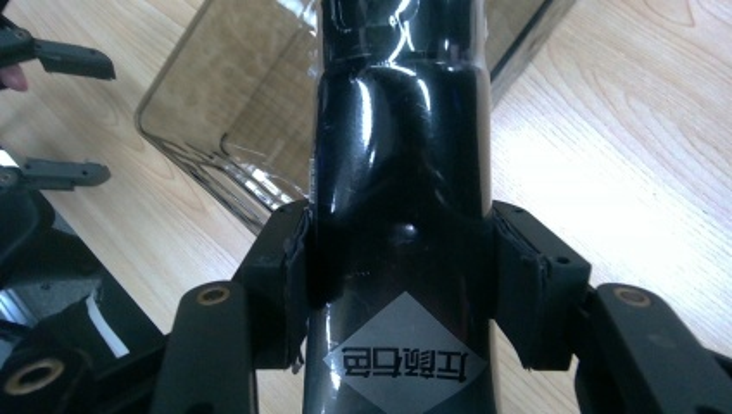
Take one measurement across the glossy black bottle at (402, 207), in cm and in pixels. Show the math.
Real size ≈ 4.0 cm
Opposite edges: (311, 207), (489, 207)
Apparent size = 489 − 311 = 178 px
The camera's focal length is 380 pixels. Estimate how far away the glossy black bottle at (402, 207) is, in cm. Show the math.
Distance from the camera = focal length × real size ÷ apparent size = 380 × 4.0 ÷ 178 = 8.5 cm
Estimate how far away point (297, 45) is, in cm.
27.1
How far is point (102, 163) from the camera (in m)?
0.318
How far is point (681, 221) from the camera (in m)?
0.207
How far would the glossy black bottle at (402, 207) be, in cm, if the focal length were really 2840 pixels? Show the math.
Distance from the camera = focal length × real size ÷ apparent size = 2840 × 4.0 ÷ 178 = 63.8 cm
